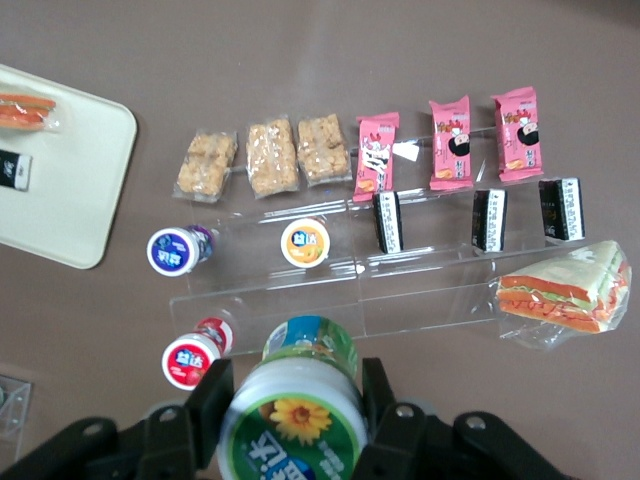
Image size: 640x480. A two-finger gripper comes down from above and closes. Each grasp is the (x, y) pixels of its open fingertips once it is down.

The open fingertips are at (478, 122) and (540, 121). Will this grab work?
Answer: Yes

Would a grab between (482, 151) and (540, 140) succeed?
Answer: Yes

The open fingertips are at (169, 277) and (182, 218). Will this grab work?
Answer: Yes

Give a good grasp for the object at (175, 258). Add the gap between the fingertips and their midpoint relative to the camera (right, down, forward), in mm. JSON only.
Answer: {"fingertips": [[171, 219], [190, 278]], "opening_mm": 76, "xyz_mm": [-174, 11, 467]}

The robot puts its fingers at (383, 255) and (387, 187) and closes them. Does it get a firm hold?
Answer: Yes

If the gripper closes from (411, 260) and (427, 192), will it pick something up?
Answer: No

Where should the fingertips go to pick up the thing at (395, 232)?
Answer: [[365, 223], [405, 219]]

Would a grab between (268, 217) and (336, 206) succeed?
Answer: No

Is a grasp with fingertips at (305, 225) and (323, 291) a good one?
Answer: No

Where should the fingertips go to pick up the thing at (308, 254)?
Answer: [[282, 221], [332, 259]]

